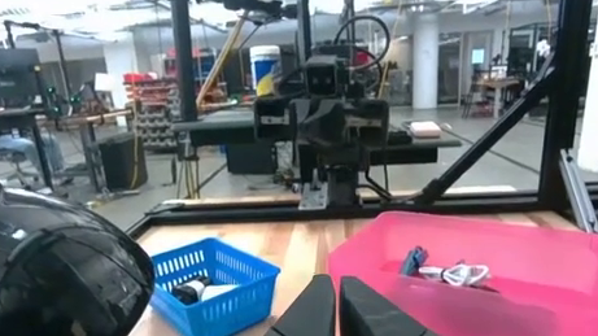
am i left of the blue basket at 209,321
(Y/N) N
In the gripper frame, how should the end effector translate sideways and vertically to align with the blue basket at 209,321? 10.7 centimetres to the left; 20.1 centimetres down
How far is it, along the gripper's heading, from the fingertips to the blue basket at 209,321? 29.2 centimetres
